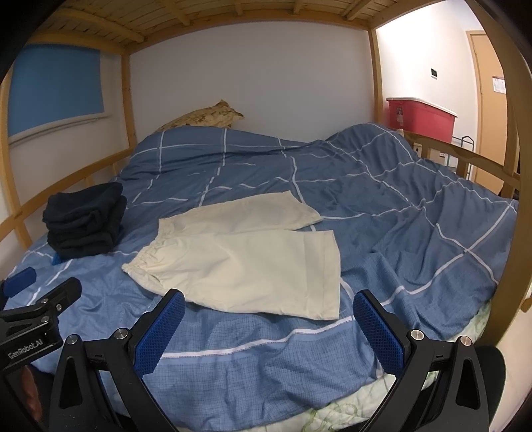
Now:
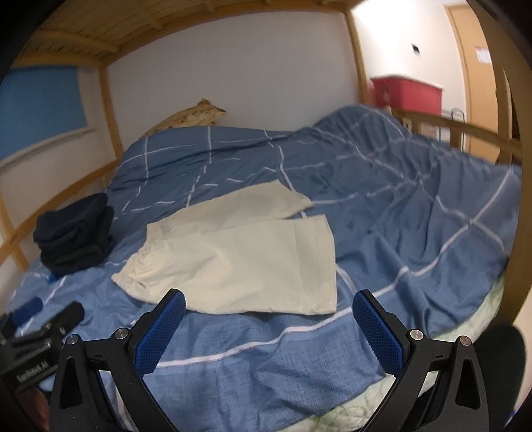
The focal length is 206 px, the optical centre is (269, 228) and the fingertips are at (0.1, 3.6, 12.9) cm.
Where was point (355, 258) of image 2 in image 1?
[357, 273]
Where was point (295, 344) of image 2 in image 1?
[301, 343]
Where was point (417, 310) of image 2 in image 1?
[409, 324]
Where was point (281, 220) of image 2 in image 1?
[291, 231]
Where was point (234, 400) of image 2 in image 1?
[241, 391]
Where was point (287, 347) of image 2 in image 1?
[294, 346]
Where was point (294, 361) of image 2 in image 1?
[300, 358]
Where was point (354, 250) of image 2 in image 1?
[357, 266]
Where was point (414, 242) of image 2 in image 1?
[411, 264]
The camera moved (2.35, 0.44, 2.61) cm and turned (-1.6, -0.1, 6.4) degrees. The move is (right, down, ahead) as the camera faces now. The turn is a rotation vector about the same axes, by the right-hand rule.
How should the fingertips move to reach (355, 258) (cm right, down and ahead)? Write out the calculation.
Same point in image 1: (357, 273)
Lens distortion: small
Corrected for the turn = (357, 273) rotated by (1.6, 0.1, -6.4) degrees = (361, 257)
Disparity in x = 361 - 355 = 6 px, too small to triangulate
Estimated depth ≈ 25.0 cm
Right of the camera ≈ 11.2 cm
Down from the camera ≈ 3.9 cm
Offset = (right, down, depth) - fingertips = (11.2, 3.9, 25.0) - (0.1, 3.6, 12.9) = (11.1, 0.3, 12.1) cm
Would closing now pinch that exact spot? no
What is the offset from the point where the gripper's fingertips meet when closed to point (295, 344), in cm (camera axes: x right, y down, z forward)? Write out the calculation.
Same point in image 1: (301, 343)
Lens distortion: too large to triangulate
Estimated depth ≈ 17.3 cm
Right of the camera ≈ 2.5 cm
Down from the camera ≈ 11.1 cm
Offset = (right, down, depth) - fingertips = (2.5, 11.1, 17.3) - (0.1, 3.6, 12.9) = (2.4, 7.5, 4.4) cm
Would closing now pinch that exact spot? no
